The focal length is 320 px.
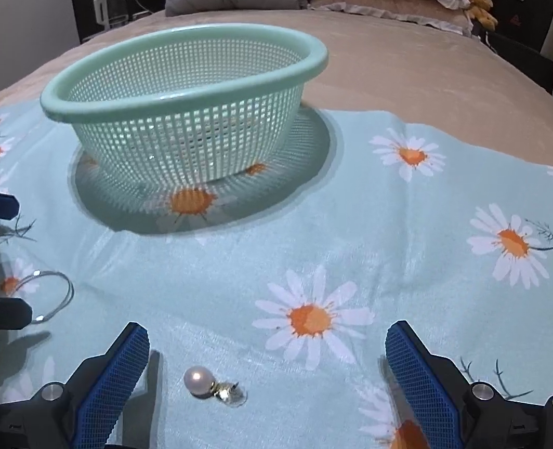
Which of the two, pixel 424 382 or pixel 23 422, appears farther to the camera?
pixel 424 382

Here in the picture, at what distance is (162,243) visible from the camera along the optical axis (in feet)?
0.555

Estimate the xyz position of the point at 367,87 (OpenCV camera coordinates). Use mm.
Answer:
(103, -155, 330)

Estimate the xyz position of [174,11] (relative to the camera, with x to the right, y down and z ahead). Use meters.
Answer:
(-0.423, -0.924, 1.107)

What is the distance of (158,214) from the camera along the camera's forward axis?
18.5 centimetres

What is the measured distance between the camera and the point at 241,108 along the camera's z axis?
155 millimetres

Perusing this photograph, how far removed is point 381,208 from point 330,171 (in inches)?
1.78

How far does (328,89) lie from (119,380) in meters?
0.324

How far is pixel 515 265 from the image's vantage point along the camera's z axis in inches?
5.75

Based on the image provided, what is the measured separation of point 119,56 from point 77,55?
0.675 metres

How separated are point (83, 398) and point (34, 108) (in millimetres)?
480

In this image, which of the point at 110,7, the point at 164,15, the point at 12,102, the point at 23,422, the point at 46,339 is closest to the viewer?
the point at 23,422

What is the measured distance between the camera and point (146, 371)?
0.115m

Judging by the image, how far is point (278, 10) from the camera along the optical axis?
1013mm

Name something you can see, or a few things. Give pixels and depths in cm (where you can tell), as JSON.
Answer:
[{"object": "mint-green mesh basket", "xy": [311, 65]}, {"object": "cloth", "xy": [446, 267], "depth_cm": 15.2}, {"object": "pearl earring", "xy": [198, 382], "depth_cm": 11.0}]

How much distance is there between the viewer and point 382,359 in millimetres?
122

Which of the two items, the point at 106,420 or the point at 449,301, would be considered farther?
the point at 449,301

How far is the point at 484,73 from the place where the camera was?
466mm
